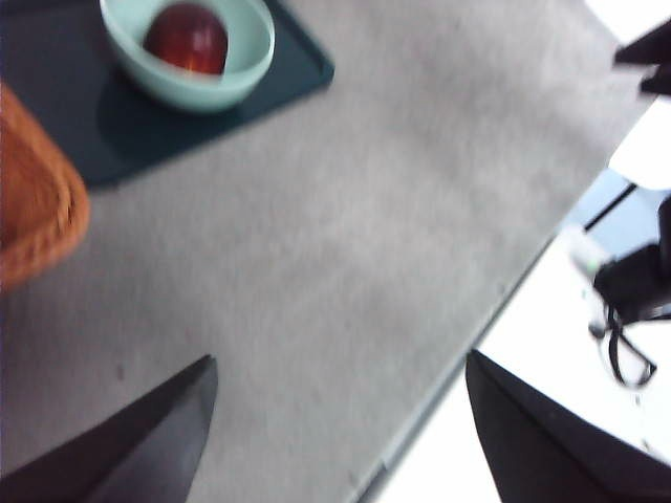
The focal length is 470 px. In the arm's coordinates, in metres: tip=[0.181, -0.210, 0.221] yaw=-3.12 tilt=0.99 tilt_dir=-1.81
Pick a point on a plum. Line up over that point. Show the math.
Plum: pixel (187, 37)
Going straight down, the gripper lands at: (221, 478)
Offset right in the image: about -0.075 m
Offset up in the image: about 0.277 m
Image right, in the arm's axes = (cos(yaw), sin(yaw)) = (cos(-3.12), sin(-3.12)) = (-1.000, -0.022)
Image up, in the arm's axes = (-sin(yaw), cos(yaw)) = (0.022, -1.000)
Move = offset right * image right + offset up * image up = -0.075 * (-1.000, -0.022) + 0.277 * (0.022, -1.000) = (0.081, -0.275) m
Target = tip + move = (0.181, -0.210) + (0.081, -0.275) = (0.262, -0.485) m
Length of the move = sqrt(0.081^2 + (-0.275)^2) = 0.287 m
Already lined up (within 0.02 m)? 0.287 >= 0.02, so no
